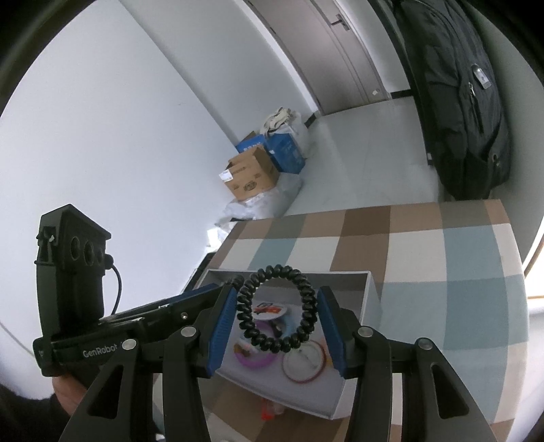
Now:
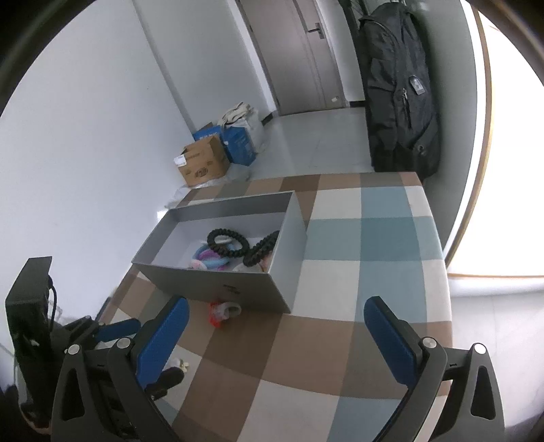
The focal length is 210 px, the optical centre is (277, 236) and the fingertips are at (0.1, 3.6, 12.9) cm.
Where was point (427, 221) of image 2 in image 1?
[519, 282]
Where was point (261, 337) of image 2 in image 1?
[319, 435]
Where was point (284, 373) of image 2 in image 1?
out of view
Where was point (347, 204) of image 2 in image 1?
[428, 257]
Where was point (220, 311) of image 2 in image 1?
[274, 407]
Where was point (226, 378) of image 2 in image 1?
out of view
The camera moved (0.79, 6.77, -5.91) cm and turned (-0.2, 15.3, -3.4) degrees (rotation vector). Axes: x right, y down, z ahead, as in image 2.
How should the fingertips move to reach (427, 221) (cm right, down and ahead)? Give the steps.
Match in image 1: (519, 282)
Lens distortion: too large to triangulate
Depth by eye ≈ 19.3 cm
Right of the camera ≈ 16.9 cm
Down from the camera ≈ -1.7 cm
Offset = (right, down, depth) - fingertips = (16.9, -1.7, 19.3) - (0.1, 3.6, 12.9) = (16.8, -5.3, 6.4) cm
Between the fingers? no
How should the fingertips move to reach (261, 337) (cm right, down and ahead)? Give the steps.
Match in image 1: (319, 435)
Lens distortion: too large to triangulate
Depth by eye ≈ 16.8 cm
Right of the camera ≈ -1.4 cm
Down from the camera ≈ 8.8 cm
Offset = (right, down, depth) - fingertips = (-1.4, 8.8, 16.8) - (0.1, 3.6, 12.9) = (-1.5, 5.2, 3.9) cm
Between the fingers? no
